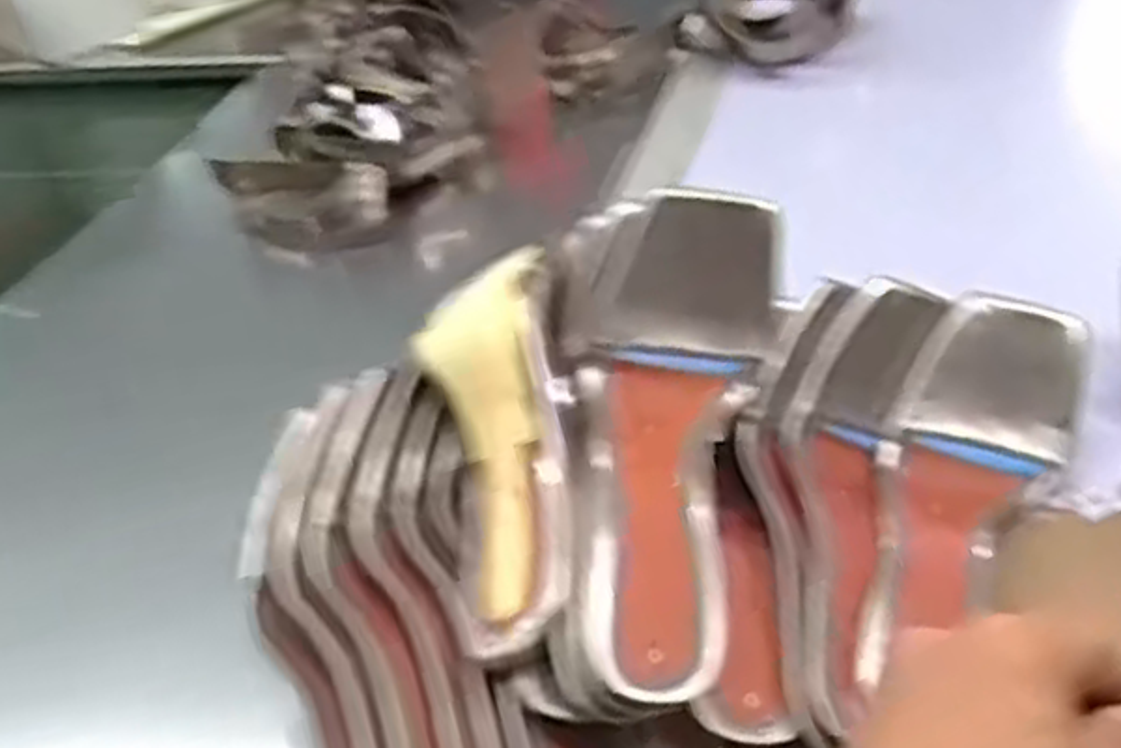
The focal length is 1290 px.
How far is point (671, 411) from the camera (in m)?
0.510
